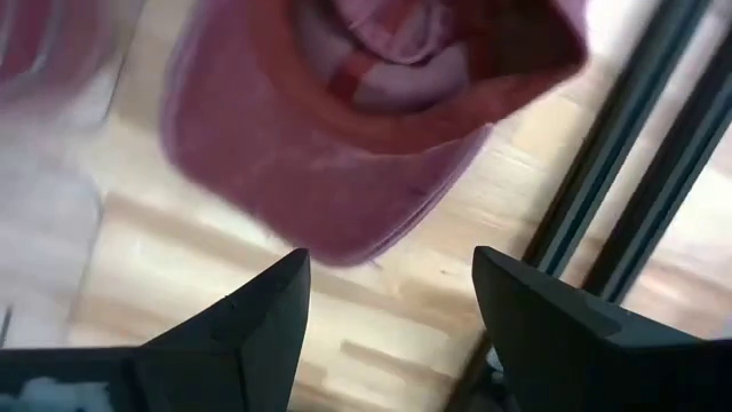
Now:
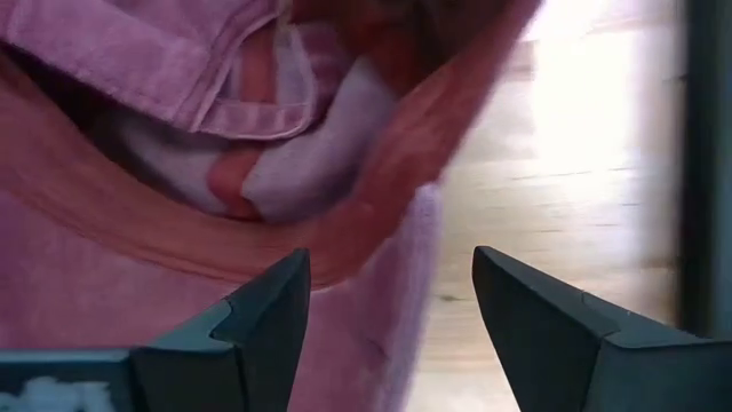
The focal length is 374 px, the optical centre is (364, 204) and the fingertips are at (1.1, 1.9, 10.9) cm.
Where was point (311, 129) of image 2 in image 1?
[413, 65]
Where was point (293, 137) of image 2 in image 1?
[400, 64]
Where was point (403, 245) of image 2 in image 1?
[463, 145]
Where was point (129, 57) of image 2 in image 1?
out of view
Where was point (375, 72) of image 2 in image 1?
[466, 55]
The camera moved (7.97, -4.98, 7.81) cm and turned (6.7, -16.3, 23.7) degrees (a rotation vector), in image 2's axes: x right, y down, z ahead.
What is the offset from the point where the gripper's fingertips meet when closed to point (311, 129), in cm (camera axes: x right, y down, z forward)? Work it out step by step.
Same point in image 1: (413, 65)
Lens distortion: small
Without the rotation = (413, 65) rotated by (-6.7, 16.3, -23.7) degrees = (466, 76)
Parallax in x = 466 - 311 = 155 px
Pixels from centre = 466 - 364 = 102 px
Depth = (focal length * move right - pixels from centre * move ahead) / parallax = (374 * 7.97 - 102 * 7.81) / 155 = (2980.78 - 796.62) / 155 = 2184.16 / 155 = 14.1 cm
Right of the camera = (x - centre x) * depth / focal length = (311 - 364) * 14.1 / 374 = -2.0 cm
Down from the camera = (y - centre y) * depth / focal length = (129 - 204) * 14.1 / 374 = -2.8 cm
Offset = (right, down, depth) - fingertips = (-2.0, -2.8, 14.1) - (1.1, 1.9, 10.9) = (-3.1, -4.7, 3.2) cm
Between the fingers? no
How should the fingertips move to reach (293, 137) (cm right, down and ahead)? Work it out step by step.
Same point in image 1: (400, 64)
Lens distortion: small
Without the rotation = (400, 64) rotated by (-6.7, 16.3, -23.7) degrees = (454, 81)
Parallax in x = 454 - 293 = 161 px
Pixels from centre = 454 - 364 = 90 px
Depth = (focal length * move right - pixels from centre * move ahead) / parallax = (374 * 7.97 - 90 * 7.81) / 161 = (2980.78 - 702.9) / 161 = 2277.88 / 161 = 14.1 cm
Right of the camera = (x - centre x) * depth / focal length = (293 - 364) * 14.1 / 374 = -2.7 cm
Down from the camera = (y - centre y) * depth / focal length = (137 - 204) * 14.1 / 374 = -2.5 cm
Offset = (right, down, depth) - fingertips = (-2.7, -2.5, 14.1) - (1.1, 1.9, 10.9) = (-3.8, -4.4, 3.2) cm
Between the fingers? no
